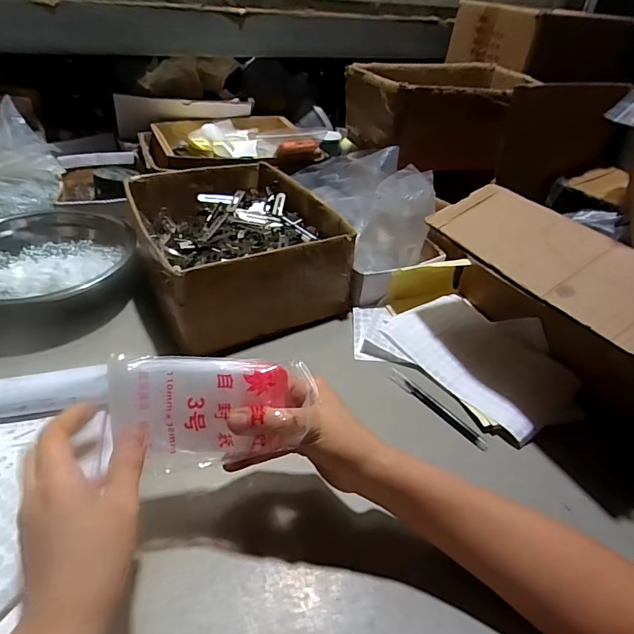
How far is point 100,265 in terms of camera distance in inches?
24.53

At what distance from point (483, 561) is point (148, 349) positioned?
0.432 metres

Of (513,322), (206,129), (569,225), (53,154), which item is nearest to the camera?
(569,225)

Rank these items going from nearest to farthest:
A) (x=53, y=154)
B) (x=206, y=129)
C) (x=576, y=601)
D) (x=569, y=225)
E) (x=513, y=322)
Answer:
1. (x=576, y=601)
2. (x=569, y=225)
3. (x=513, y=322)
4. (x=53, y=154)
5. (x=206, y=129)

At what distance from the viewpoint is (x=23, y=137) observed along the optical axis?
72.6 cm

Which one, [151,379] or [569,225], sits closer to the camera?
[151,379]

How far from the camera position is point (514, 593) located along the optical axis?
0.325 m

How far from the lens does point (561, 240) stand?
481 mm

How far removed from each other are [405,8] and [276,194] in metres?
0.565

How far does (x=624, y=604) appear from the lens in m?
0.299

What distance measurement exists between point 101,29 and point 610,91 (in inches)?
33.49

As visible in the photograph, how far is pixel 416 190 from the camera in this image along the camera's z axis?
1.934ft

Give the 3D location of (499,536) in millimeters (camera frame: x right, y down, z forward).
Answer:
(132, 159, 319)

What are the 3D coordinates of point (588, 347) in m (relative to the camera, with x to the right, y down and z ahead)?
(0.301, 0.034, 0.488)

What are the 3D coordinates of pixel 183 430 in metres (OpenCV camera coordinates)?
(-0.105, 0.090, 0.348)

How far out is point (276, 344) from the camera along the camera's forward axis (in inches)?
23.46

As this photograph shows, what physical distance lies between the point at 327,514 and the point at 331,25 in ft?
3.123

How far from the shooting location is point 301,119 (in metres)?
1.019

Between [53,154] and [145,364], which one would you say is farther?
[53,154]

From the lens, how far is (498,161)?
574mm

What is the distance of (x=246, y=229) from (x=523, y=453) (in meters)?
0.476

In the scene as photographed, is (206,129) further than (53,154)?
Yes
